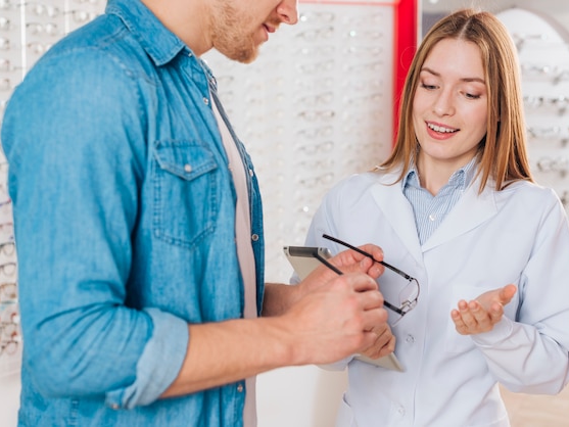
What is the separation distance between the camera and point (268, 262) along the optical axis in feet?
9.28

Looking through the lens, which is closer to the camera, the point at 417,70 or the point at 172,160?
the point at 172,160

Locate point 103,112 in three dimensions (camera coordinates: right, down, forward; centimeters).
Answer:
(-22, -12, 86)

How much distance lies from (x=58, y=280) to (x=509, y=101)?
114 cm

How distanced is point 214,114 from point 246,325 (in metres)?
0.36

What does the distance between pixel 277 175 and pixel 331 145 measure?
302mm

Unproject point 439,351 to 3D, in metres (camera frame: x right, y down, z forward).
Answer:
(0.33, 0.29, 1.51)

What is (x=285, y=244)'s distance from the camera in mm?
2822

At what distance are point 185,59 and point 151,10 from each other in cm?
9

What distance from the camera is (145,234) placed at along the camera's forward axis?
36.6 inches

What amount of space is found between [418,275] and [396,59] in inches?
72.6

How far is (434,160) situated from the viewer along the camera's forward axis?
5.48 feet

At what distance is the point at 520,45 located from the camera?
4.14m

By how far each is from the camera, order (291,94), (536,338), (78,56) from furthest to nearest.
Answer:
(291,94) > (536,338) > (78,56)

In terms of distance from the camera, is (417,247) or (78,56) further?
(417,247)

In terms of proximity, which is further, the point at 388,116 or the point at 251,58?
the point at 388,116

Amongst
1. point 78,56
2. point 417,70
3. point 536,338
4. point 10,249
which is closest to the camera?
point 78,56

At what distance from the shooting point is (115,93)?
881 mm

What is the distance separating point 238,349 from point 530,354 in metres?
0.76

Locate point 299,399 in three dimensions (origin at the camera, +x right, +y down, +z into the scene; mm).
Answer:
(55, 663, 2527)

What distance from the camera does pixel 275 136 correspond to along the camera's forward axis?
2878 millimetres

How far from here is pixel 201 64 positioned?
111 centimetres

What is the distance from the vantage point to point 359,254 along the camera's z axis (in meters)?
1.35
